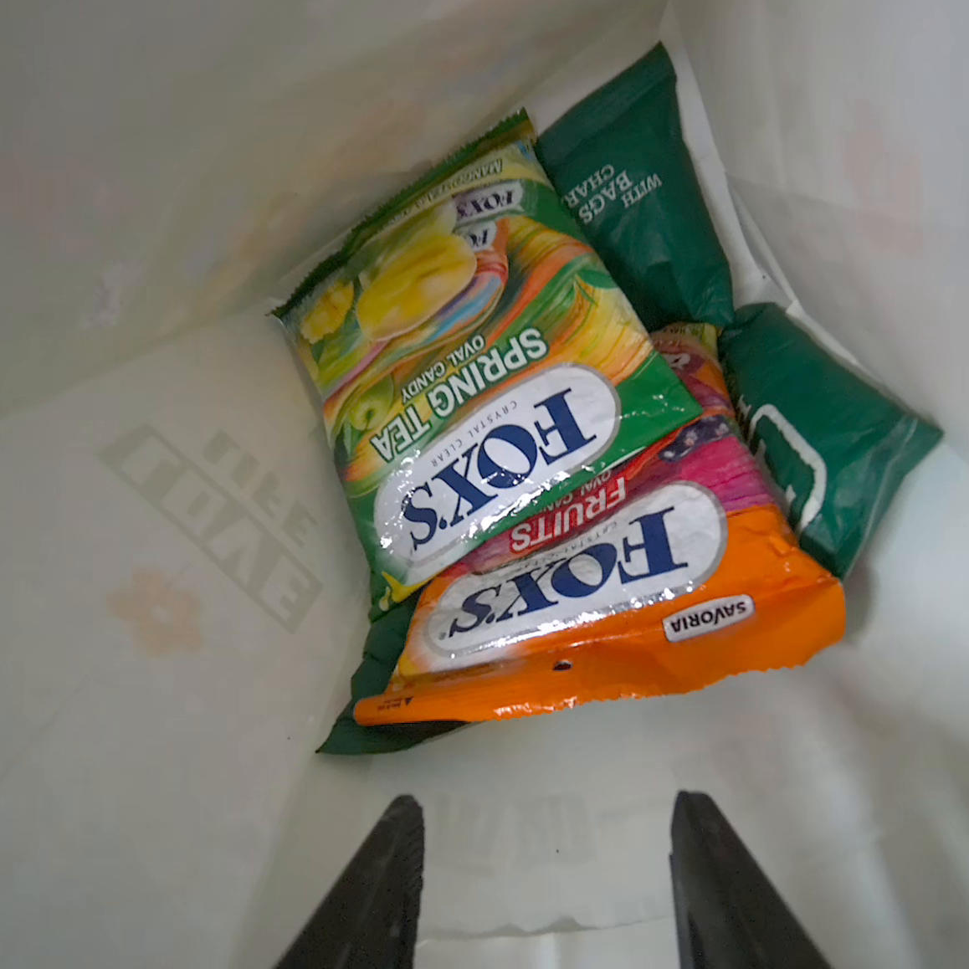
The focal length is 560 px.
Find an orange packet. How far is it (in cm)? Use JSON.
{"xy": [650, 590], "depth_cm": 15.5}
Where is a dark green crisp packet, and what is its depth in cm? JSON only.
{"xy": [616, 158], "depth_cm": 22.7}
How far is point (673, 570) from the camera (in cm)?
15.5
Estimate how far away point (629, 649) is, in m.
0.154
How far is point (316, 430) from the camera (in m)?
0.242
